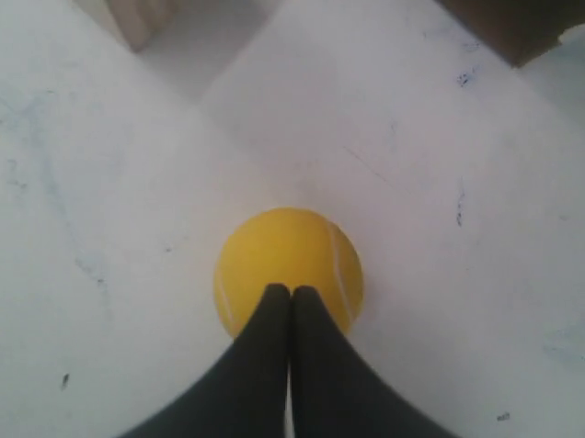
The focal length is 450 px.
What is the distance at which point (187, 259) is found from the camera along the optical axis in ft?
0.683

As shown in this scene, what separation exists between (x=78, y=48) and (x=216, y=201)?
0.092m

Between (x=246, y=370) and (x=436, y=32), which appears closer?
(x=246, y=370)

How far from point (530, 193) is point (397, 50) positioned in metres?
0.101

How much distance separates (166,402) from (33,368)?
0.189 ft

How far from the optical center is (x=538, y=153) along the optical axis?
240mm

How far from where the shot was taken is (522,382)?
0.236 metres

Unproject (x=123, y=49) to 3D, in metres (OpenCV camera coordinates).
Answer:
(-0.077, -0.078, 0.205)

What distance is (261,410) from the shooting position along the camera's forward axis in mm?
66

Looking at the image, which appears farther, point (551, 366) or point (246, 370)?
point (551, 366)

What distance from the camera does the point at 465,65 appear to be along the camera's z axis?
0.767ft

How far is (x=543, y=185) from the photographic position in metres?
0.240

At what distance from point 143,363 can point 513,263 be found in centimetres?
18.6

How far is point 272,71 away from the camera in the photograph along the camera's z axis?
0.217 meters

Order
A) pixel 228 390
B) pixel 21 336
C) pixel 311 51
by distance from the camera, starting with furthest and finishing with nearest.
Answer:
pixel 311 51
pixel 21 336
pixel 228 390

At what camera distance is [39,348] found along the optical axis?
197 mm

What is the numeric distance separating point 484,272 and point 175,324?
15.4 centimetres

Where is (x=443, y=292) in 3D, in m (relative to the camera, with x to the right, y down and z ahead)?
(0.075, 0.037, 0.229)

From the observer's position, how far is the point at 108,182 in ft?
0.666

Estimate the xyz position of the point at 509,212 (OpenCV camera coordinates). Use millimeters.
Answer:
(112, -3, 236)

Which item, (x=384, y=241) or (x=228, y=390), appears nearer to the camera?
(x=228, y=390)

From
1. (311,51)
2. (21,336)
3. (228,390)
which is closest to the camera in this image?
(228,390)

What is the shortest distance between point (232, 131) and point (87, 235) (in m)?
0.079
